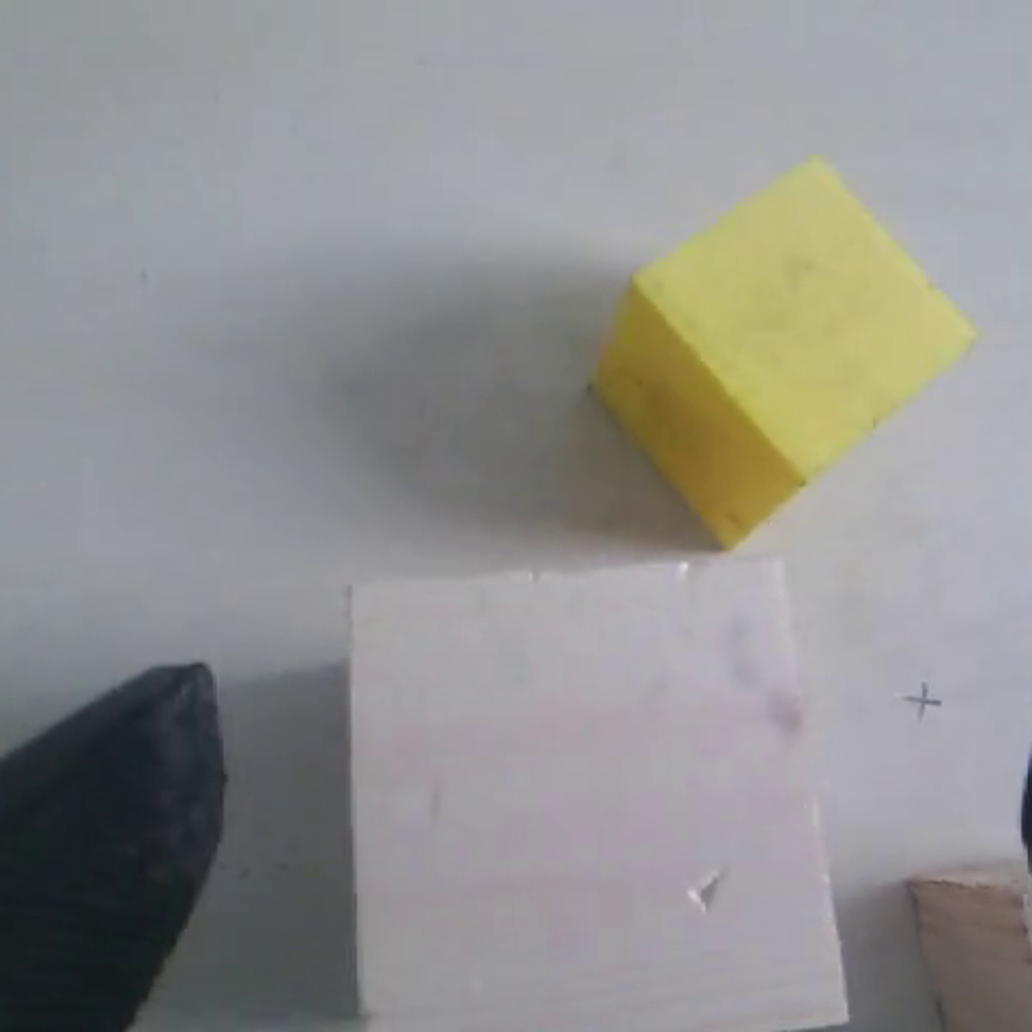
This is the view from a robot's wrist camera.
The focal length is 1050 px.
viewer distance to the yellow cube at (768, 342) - 23 centimeters.
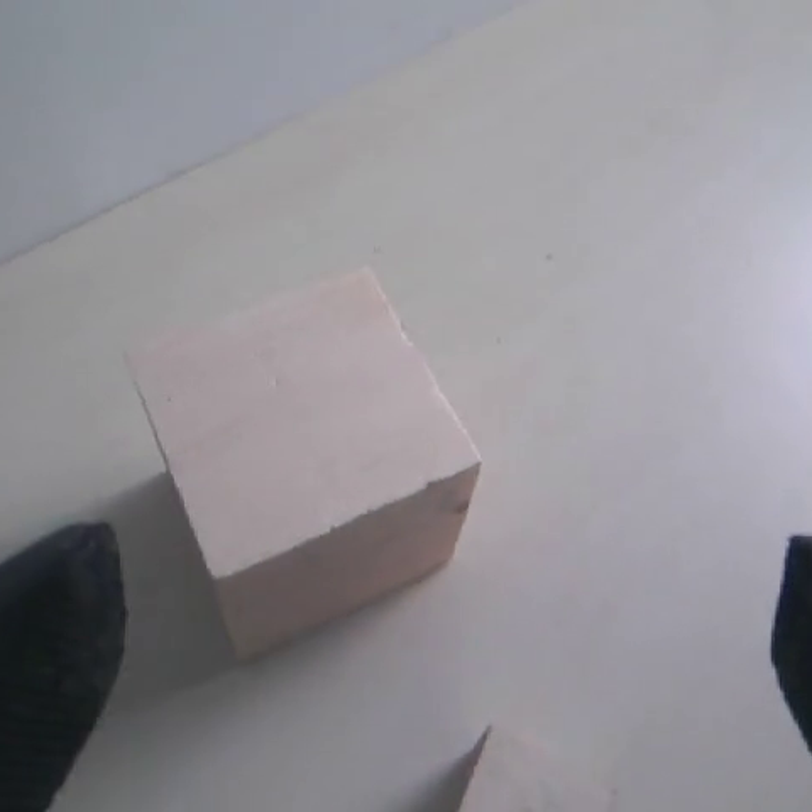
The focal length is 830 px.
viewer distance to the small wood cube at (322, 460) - 23 centimeters.
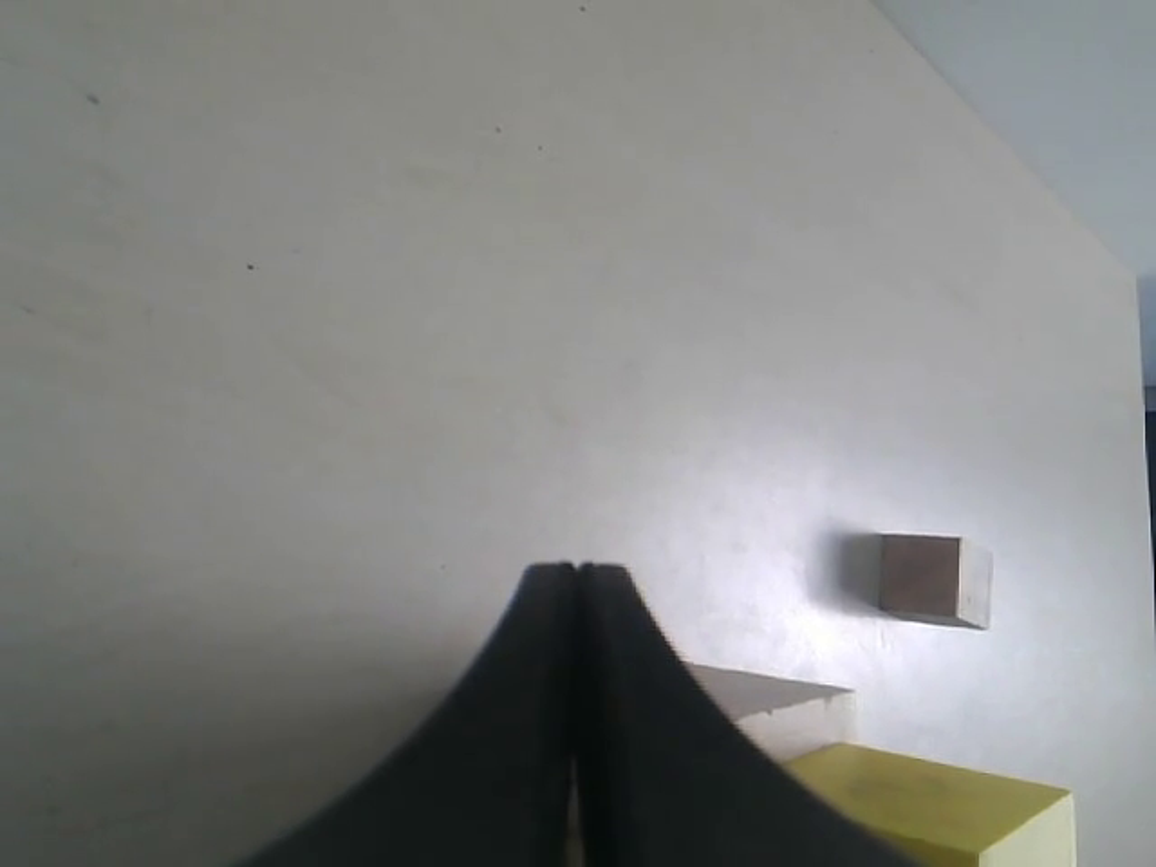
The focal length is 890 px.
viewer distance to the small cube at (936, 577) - 44 centimeters.
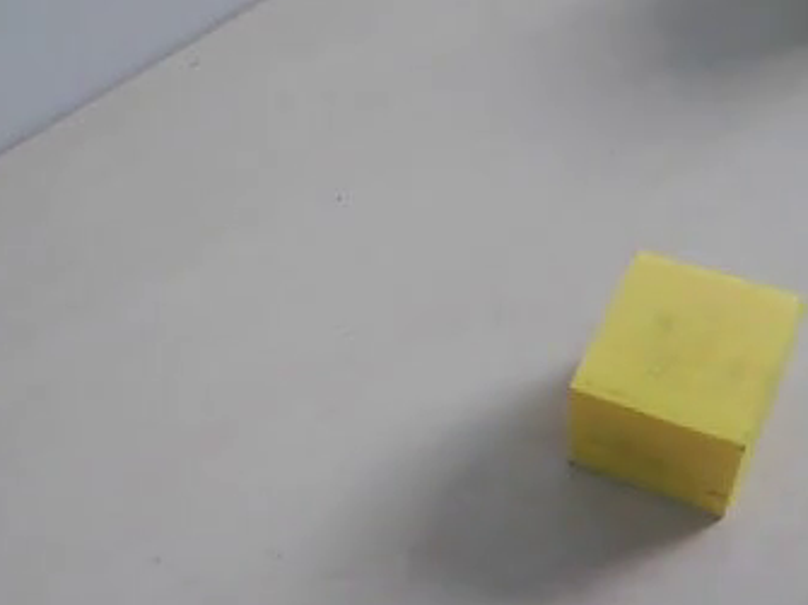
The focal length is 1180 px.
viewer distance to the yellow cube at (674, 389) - 39 centimeters.
